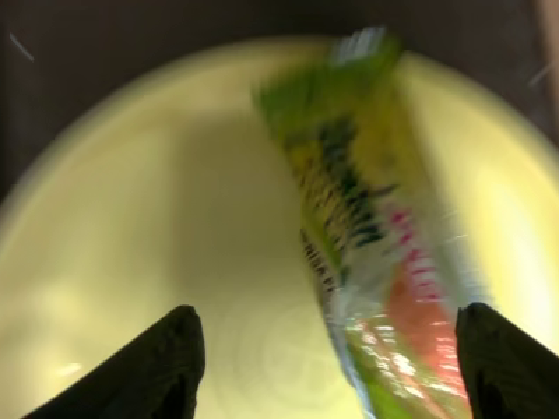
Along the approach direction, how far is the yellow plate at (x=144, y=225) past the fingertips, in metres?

0.038 metres

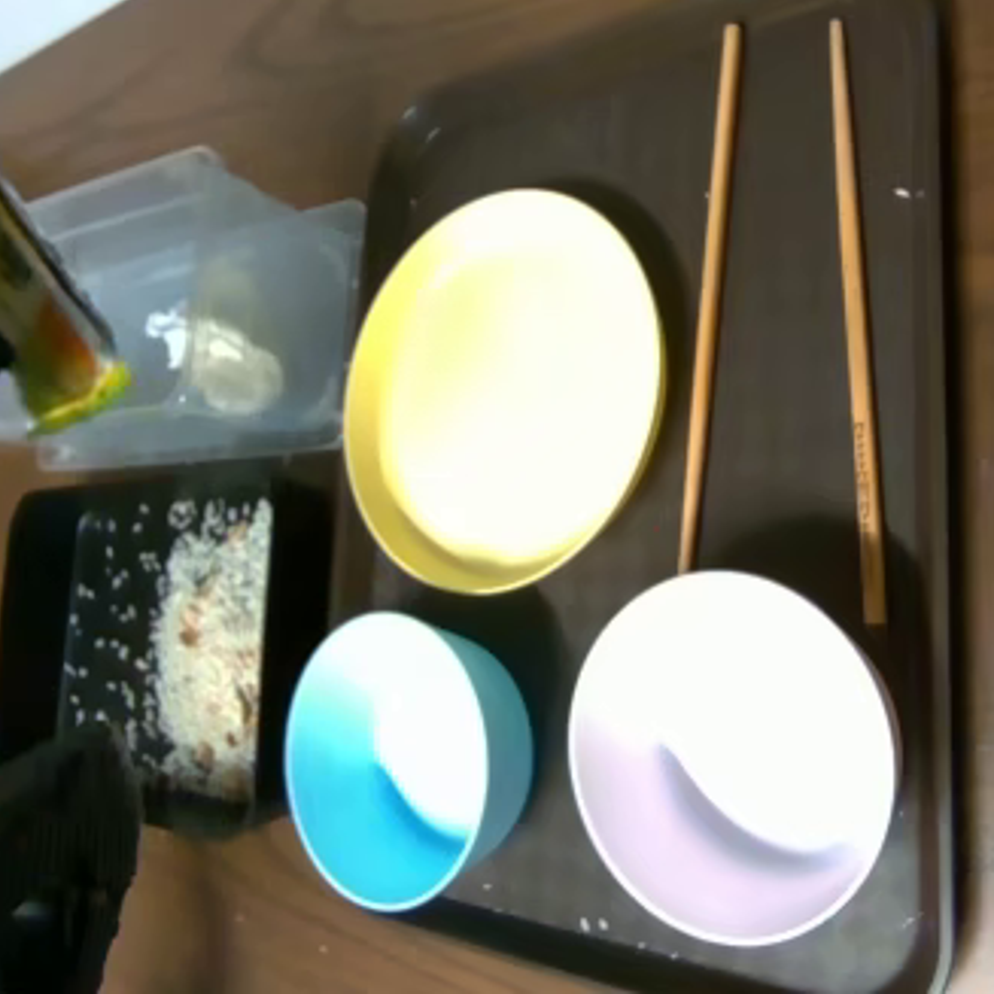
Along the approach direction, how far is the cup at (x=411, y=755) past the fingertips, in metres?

0.282 metres

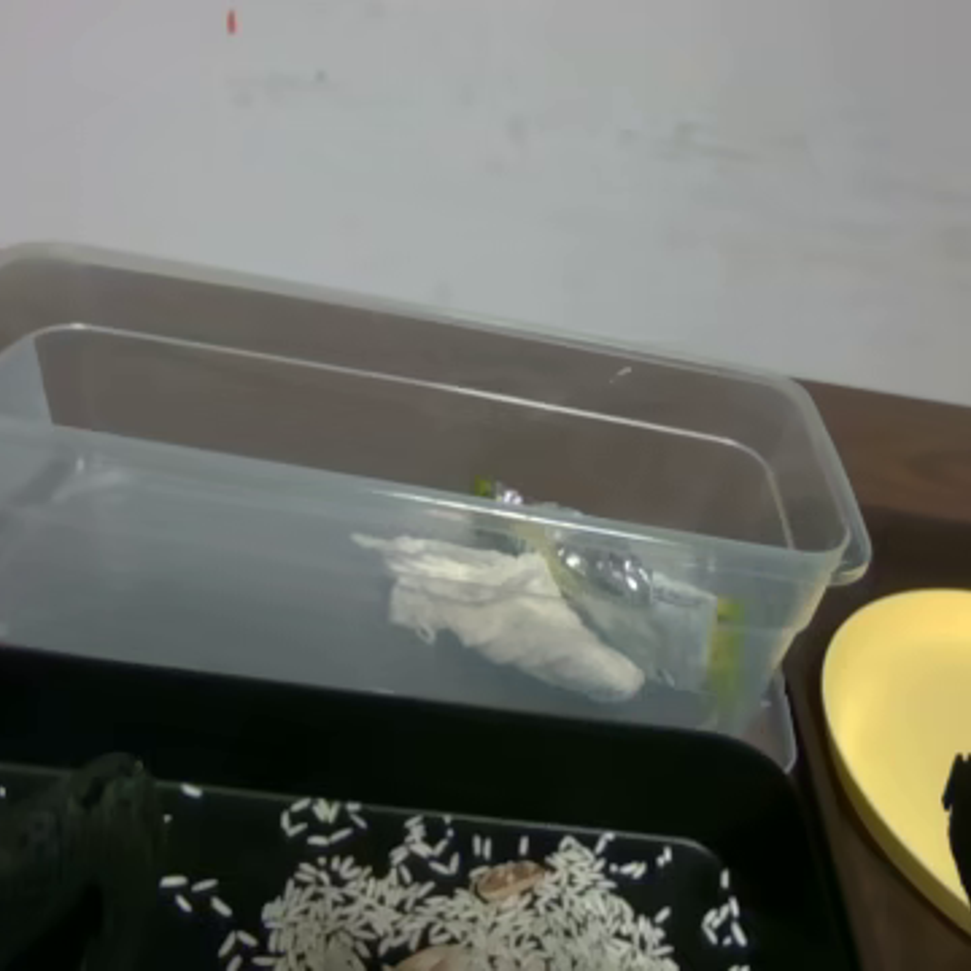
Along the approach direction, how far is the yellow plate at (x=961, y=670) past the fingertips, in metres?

0.226 metres

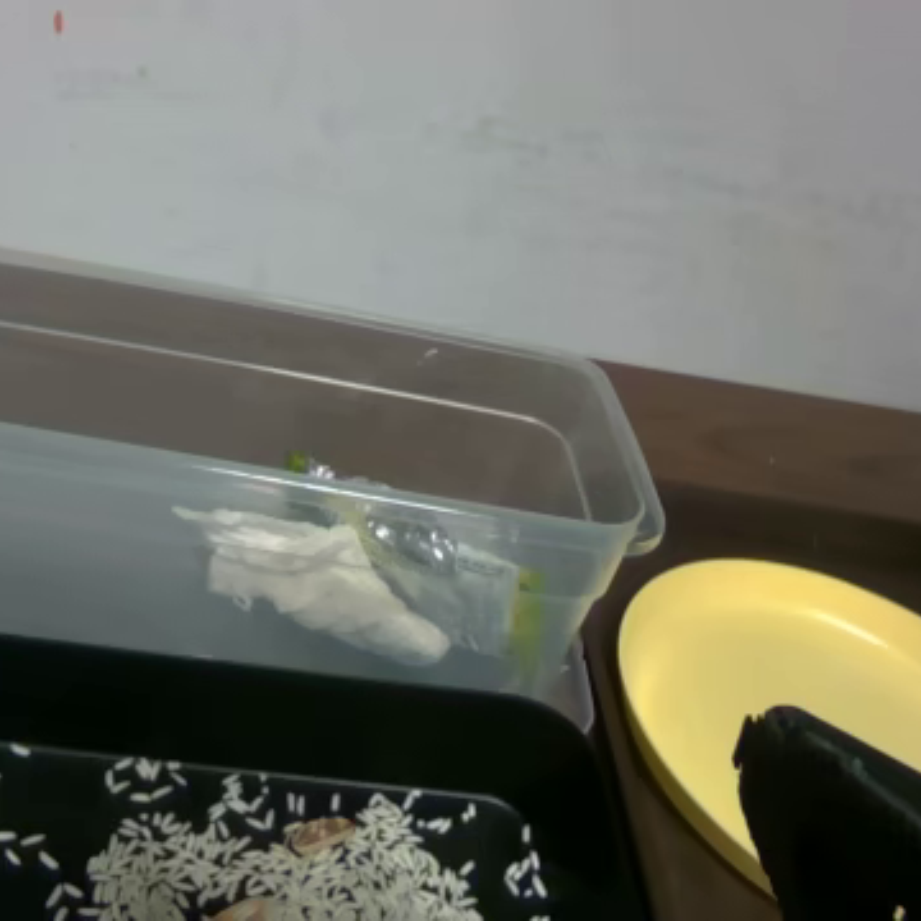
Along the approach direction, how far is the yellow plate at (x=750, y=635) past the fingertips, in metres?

0.226 metres

